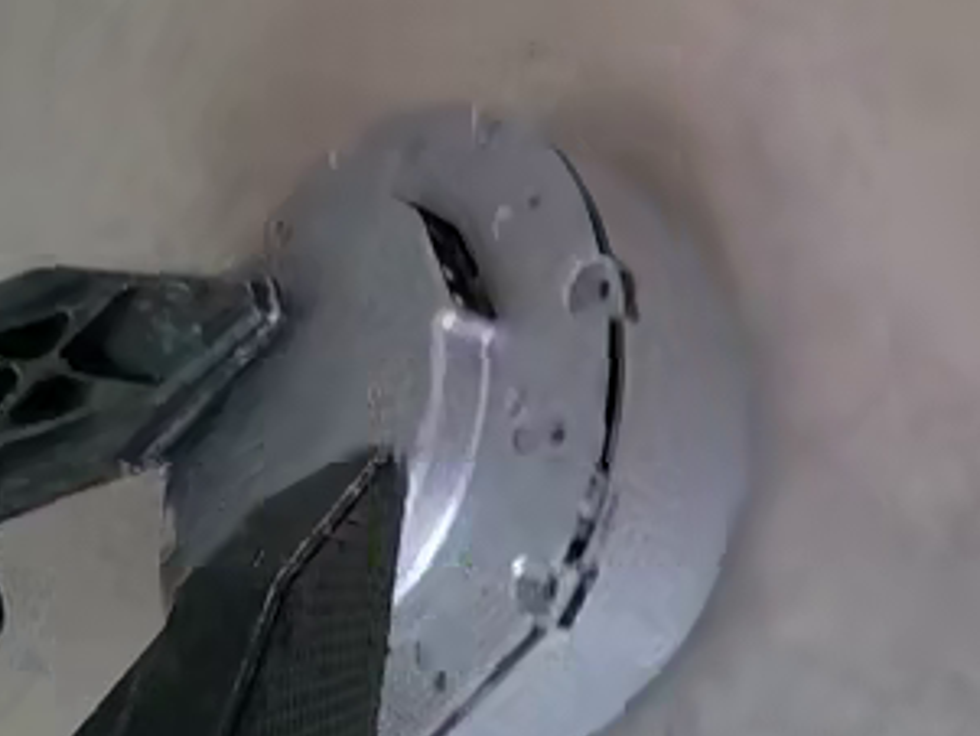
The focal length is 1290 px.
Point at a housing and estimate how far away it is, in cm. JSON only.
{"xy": [633, 552], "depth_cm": 16.0}
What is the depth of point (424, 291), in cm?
16.1
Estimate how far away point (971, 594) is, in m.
0.15
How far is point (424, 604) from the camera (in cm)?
15.5
